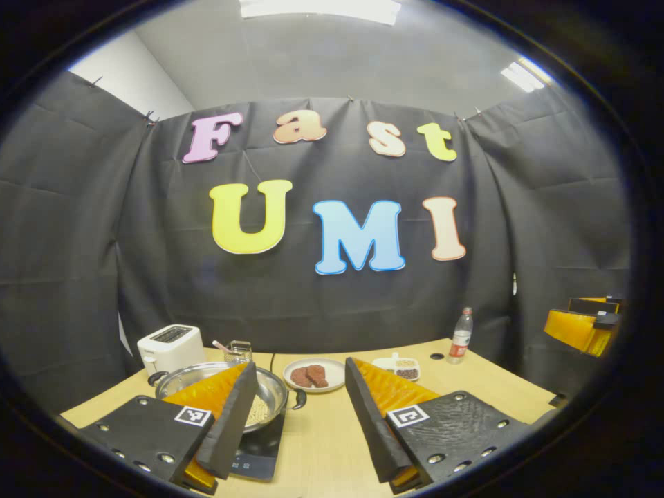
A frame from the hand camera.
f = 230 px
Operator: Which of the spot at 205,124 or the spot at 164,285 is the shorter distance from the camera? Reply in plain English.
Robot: It looks like the spot at 164,285 is nearer.
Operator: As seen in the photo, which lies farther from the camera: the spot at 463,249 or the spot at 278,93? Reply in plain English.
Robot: The spot at 278,93 is the farther one.
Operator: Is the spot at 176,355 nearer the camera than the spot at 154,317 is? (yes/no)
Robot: Yes.
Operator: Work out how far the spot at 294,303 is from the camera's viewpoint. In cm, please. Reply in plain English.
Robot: Around 85.0 cm.
